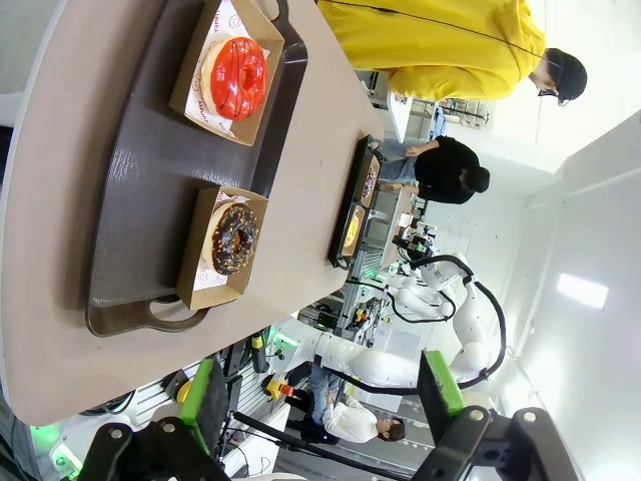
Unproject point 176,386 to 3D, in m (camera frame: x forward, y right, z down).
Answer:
(0.681, -0.300, 0.296)

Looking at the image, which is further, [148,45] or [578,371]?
[578,371]

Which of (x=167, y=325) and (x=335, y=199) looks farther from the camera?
(x=335, y=199)

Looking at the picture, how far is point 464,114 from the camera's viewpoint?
430.9 cm

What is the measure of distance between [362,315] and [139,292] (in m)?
2.66

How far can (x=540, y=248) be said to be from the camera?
13.089 feet

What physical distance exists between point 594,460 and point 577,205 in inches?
101.48

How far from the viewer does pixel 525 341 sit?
3.73 meters

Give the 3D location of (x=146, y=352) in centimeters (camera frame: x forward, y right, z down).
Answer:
(38.1, -20.3, 12.6)

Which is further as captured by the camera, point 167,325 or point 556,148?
point 556,148

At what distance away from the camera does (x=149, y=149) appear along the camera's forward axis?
30.9cm

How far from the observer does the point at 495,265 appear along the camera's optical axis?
4.86m

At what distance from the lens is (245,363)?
1.01m

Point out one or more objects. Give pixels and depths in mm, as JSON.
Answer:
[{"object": "red donut", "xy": [237, 75], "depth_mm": 338}]

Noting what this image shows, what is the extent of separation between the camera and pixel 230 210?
426 millimetres

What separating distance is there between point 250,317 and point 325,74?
469 mm

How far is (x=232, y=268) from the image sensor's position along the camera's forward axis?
0.45 m

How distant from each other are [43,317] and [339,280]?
0.99 meters
